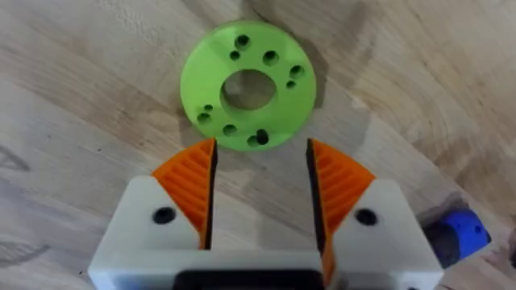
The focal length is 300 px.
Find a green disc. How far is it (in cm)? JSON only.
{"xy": [247, 44], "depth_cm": 17.9}
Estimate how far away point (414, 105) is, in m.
0.228
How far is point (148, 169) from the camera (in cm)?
24.4
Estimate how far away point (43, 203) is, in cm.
25.7
